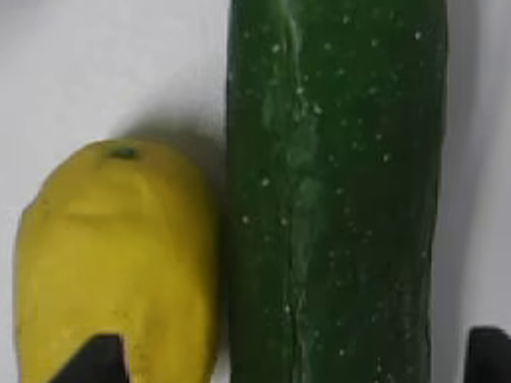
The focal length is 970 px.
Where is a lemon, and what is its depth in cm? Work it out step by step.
Location: (118, 292)
Opposite edges: (14, 291), (217, 291)
Apparent span = 217 − 14 = 203 px
True span ≈ 4.0 cm
Distance = focal length × true span / apparent span = 970 × 4.0 / 203 = 19.1 cm
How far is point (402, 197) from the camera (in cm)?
18.1
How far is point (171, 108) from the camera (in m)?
0.229
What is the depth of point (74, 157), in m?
0.197
